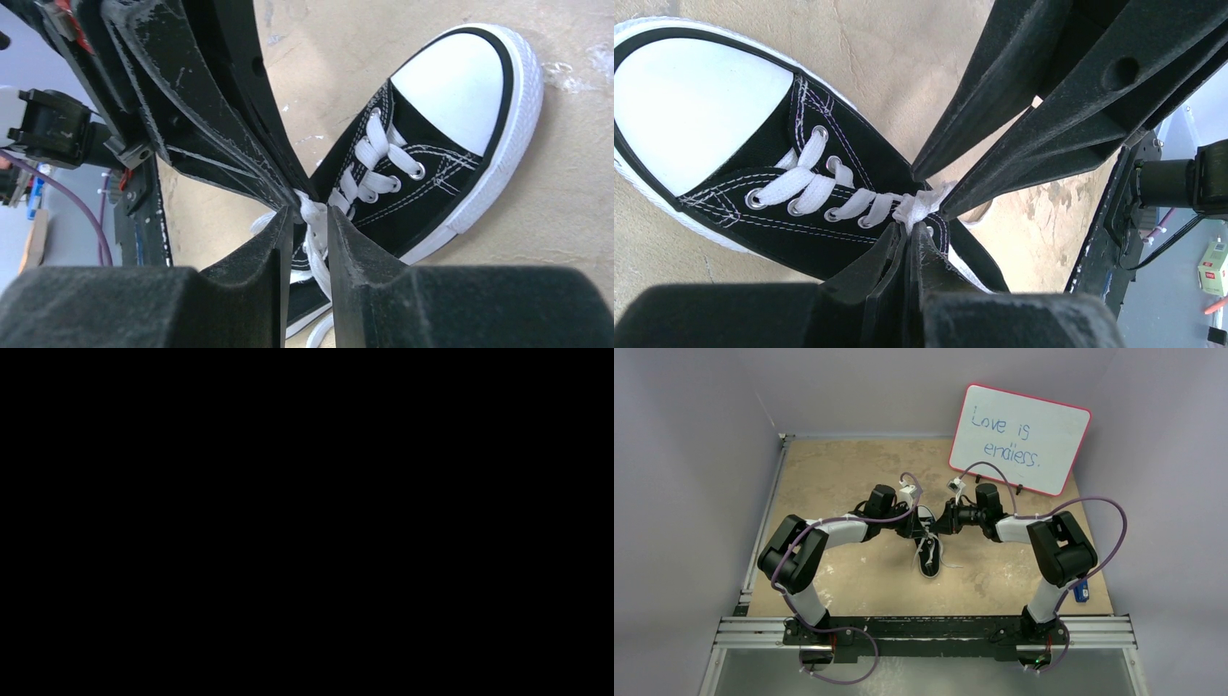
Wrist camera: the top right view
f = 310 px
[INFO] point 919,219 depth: 14.3 cm
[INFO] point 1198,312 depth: 60.1 cm
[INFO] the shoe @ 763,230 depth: 13.2 cm
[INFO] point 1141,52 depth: 8.1 cm
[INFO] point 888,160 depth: 17.6 cm
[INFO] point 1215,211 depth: 34.0 cm
